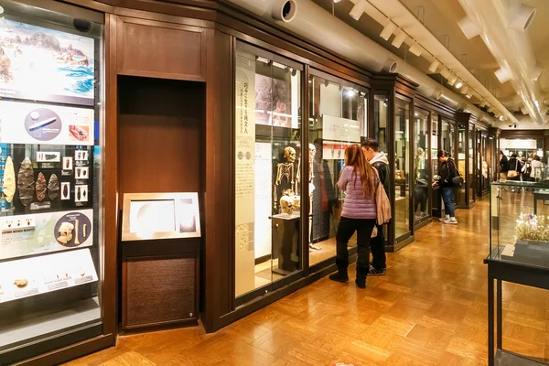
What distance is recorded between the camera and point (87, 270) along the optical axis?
2754mm

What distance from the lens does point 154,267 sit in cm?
283

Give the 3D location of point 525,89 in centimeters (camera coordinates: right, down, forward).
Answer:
(497, -186, 718)

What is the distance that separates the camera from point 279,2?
2.98 meters

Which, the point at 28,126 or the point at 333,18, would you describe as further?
the point at 333,18

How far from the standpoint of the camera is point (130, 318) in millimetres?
2777

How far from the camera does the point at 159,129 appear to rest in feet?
9.90

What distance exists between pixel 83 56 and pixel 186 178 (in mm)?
1188

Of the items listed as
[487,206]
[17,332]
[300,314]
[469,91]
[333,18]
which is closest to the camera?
[17,332]

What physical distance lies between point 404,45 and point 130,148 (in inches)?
189

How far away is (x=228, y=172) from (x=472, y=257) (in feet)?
12.9

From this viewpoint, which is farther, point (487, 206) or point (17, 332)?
point (487, 206)

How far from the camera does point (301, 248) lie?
3852mm

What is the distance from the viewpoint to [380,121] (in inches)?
211

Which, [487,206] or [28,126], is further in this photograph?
[487,206]

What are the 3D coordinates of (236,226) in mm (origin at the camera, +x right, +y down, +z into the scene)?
(-330, 378, 3154)

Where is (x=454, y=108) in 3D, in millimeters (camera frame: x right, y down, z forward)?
(4503, -1868, 9078)

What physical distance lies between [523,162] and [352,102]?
13.2 meters

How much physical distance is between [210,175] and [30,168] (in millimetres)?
1271

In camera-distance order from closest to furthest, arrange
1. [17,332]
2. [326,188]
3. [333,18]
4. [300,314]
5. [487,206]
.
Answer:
[17,332] < [300,314] < [333,18] < [326,188] < [487,206]

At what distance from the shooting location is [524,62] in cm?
538

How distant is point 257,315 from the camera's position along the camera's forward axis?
315 centimetres

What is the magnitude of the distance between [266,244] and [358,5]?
241 cm
